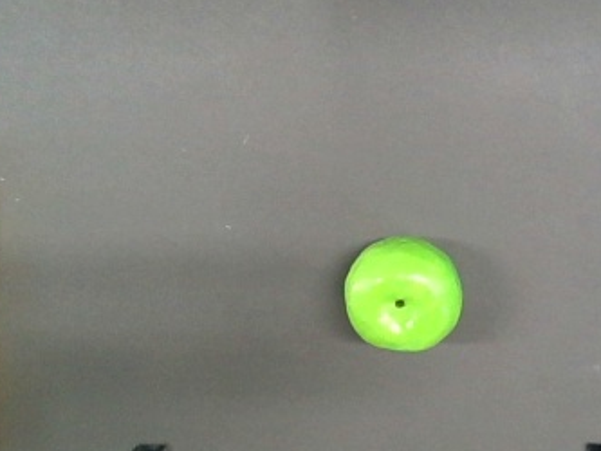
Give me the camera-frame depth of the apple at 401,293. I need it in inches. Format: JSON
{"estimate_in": 17.4}
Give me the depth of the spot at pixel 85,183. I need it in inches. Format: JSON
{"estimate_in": 21.0}
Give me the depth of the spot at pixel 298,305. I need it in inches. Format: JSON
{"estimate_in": 20.7}
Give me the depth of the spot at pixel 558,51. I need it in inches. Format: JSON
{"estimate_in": 18.2}
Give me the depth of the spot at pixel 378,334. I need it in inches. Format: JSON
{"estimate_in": 17.9}
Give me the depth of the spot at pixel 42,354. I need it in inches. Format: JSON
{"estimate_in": 22.3}
